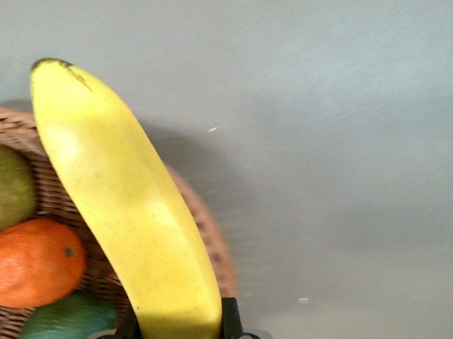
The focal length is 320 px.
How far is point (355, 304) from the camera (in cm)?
29.1
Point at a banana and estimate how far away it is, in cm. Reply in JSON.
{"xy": [110, 170], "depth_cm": 10.7}
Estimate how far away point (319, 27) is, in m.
0.235
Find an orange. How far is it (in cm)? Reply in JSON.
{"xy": [30, 266], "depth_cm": 21.5}
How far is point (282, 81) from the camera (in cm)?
24.7
